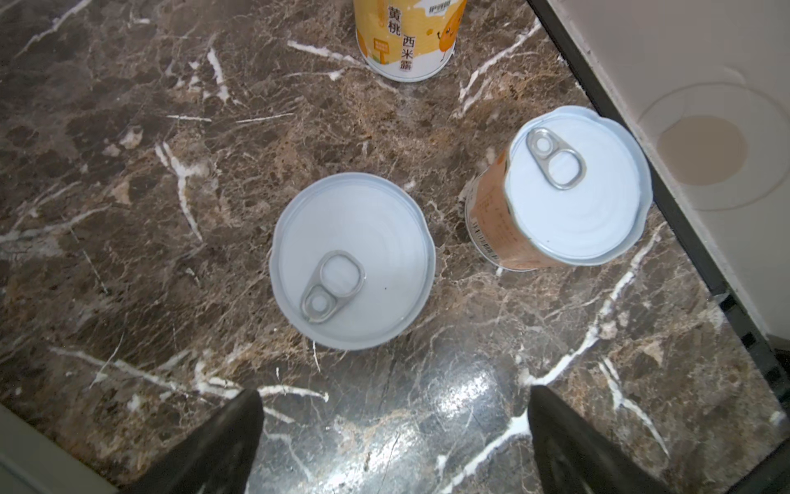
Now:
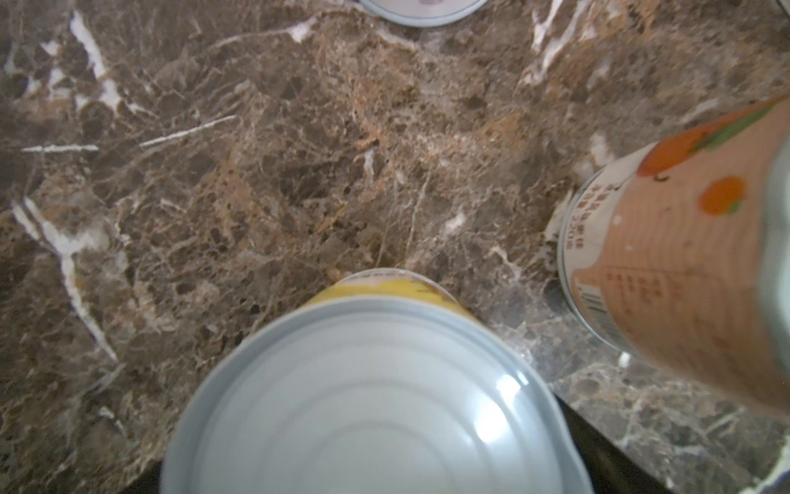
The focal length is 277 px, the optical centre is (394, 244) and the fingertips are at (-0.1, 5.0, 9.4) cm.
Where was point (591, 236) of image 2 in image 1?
[474, 192]
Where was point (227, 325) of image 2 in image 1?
[272, 227]
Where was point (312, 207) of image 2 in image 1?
[330, 167]
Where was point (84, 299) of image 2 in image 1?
[188, 203]
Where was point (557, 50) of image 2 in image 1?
[471, 102]
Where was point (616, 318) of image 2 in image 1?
[482, 229]
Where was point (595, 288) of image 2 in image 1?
[475, 217]
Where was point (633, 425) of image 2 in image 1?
[502, 310]
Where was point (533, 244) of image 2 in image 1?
[452, 202]
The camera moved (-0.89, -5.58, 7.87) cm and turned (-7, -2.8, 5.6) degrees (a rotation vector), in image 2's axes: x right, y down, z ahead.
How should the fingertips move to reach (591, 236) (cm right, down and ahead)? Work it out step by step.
In image 1: (474, 192)
Lens distortion: small
Corrected for the turn = (474, 192) rotated by (7, 2.8, -5.6) degrees = (484, 146)
Parallax in x = 484 - 591 = -107 px
Pixels from centre = 484 - 394 = 90 px
Depth = (focal length * move right - pixels from centre * move ahead) / parallax = (277 * (-0.89) - 90 * 7.87) / (-107) = (-246.53 - 708.3) / (-107) = -954.83 / (-107) = 8.9 cm
Right of the camera = (x - centre x) * depth / focal length = (591 - 394) * 8.9 / 277 = 6.3 cm
Down from the camera = (y - centre y) * depth / focal length = (236 - 244) * 8.9 / 277 = -0.3 cm
Offset = (right, down, depth) - fingertips = (6.3, -0.3, 8.9) - (-0.1, 5.0, 9.4) = (6.4, -5.3, -0.5) cm
Between the fingers? no
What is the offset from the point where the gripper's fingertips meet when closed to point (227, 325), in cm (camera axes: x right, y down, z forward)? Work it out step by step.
In image 1: (272, 227)
Lens distortion: small
Corrected for the turn = (272, 227) rotated by (7, 2.8, -5.6) degrees = (284, 205)
Parallax in y = 205 - 325 = -120 px
Pixels from centre = 205 - 244 = -39 px
Depth = (focal length * move down - pixels from centre * move ahead) / parallax = (277 * (-5.58) - (-39) * 7.87) / (-120) = (-1545.66 - (-306.93)) / (-120) = -1238.73 / (-120) = 10.3 cm
Right of the camera ≈ -6.2 cm
Down from the camera ≈ 2.8 cm
Offset = (right, down, depth) - fingertips = (-6.2, 2.8, 10.3) - (-0.1, 5.0, 9.4) = (-6.1, -2.2, 0.9) cm
Between the fingers? no
